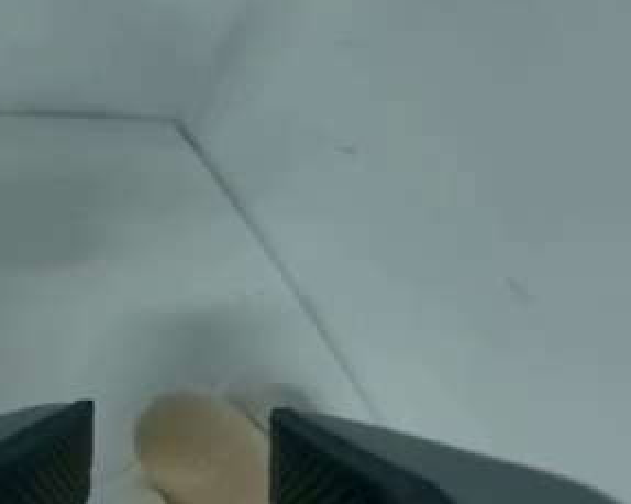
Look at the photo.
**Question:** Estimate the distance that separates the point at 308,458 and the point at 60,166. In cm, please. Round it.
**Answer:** 44 centimetres

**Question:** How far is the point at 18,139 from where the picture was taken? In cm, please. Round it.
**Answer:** 33 centimetres

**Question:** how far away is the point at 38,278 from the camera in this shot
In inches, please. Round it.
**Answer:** 9 inches

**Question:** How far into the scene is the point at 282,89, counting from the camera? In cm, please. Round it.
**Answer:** 38 centimetres

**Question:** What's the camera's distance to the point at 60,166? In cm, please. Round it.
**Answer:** 33 centimetres

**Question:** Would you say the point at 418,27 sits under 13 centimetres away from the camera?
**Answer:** no

